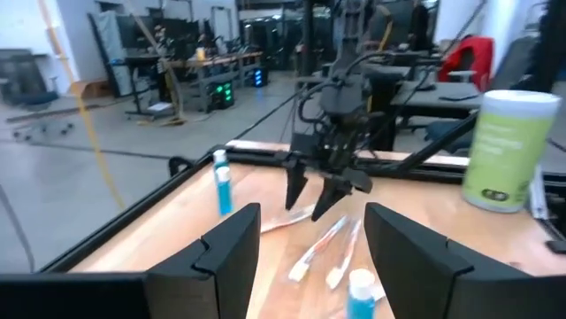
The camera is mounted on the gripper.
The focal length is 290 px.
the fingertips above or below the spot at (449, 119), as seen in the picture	Below.
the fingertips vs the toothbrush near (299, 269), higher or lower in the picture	Higher.
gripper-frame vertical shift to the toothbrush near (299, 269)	Down by 23.6 cm.
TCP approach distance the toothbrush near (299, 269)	24.5 cm.
